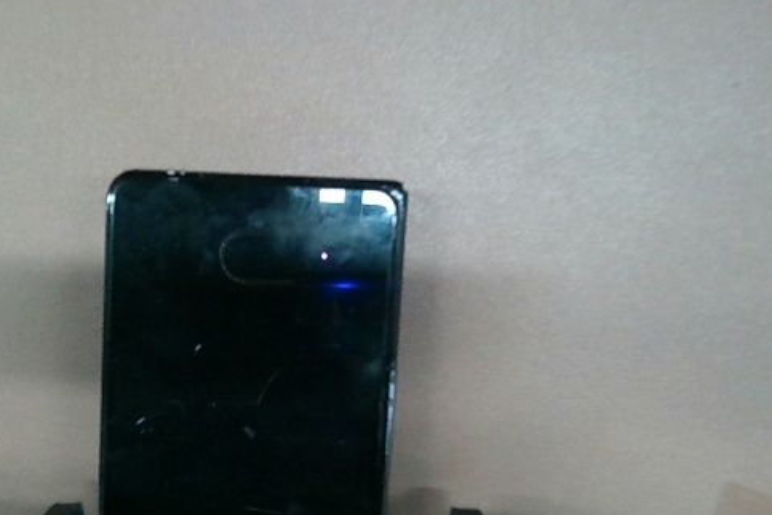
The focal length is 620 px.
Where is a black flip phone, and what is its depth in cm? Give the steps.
Location: (253, 285)
Edges: (103, 423), (391, 430)
Size in pixels = √((391 - 103)² + (430 - 423)²) = 288 px
Real size ≈ 6.3 cm
Depth = focal length × real size / size in pixels = 620 × 6.3 / 288 = 13.6 cm
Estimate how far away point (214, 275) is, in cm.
13.1
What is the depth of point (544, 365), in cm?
15.4
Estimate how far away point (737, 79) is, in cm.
14.5
